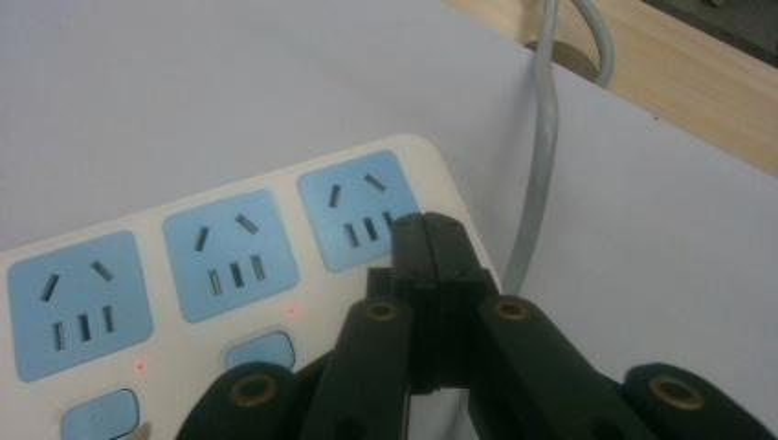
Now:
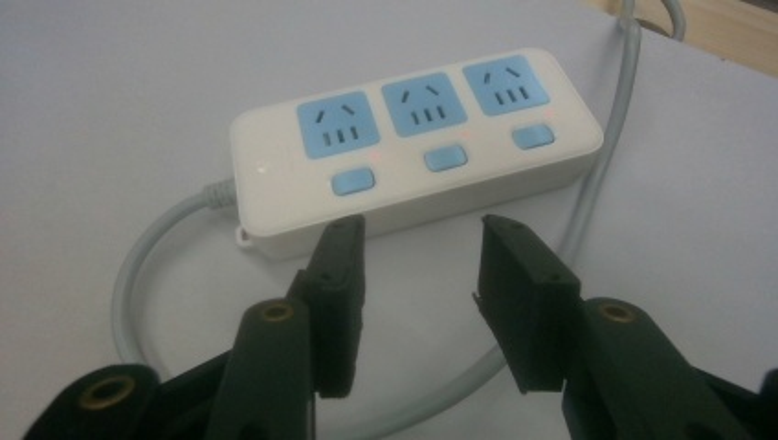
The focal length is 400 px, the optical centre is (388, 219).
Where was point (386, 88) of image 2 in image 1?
[170, 224]
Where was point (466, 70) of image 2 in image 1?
[304, 182]
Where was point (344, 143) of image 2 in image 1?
[89, 343]
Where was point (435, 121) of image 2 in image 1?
[248, 287]
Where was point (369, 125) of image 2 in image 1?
[136, 301]
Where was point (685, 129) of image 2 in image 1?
[610, 228]
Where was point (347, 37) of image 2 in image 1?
[150, 86]
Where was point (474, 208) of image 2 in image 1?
hidden
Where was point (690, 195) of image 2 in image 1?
[614, 332]
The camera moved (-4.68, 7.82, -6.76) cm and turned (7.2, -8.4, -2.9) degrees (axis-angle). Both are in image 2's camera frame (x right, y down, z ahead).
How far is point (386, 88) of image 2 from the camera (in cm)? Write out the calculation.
Match in image 1: (170, 224)
Lens distortion: small
Without the rotation = (170, 224) rotated by (-7.2, 8.4, 2.9) degrees = (238, 264)
Parallax in y = 264 − 88 = 176 px
Pixels from centre = 264 − 219 = 45 px
Depth = (focal length × move down − pixels from centre × move ahead) / parallax = (400 × 7.82 − 45 × (-6.76)) / 176 = (3128 − (-304.2)) / 176 = 3432.2 / 176 = 19.5 cm
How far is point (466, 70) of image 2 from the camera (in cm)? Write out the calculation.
Match in image 1: (304, 182)
Lens distortion: small
Without the rotation = (304, 182) rotated by (-7.2, 8.4, 2.9) degrees = (365, 230)
Parallax in y = 230 − 70 = 160 px
Pixels from centre = 230 − 219 = 11 px
Depth = (focal length × move down − pixels from centre × move ahead) / parallax = (400 × 7.82 − 11 × (-6.76)) / 160 = (3128 − (-74.36)) / 160 = 3202.36 / 160 = 20.0 cm
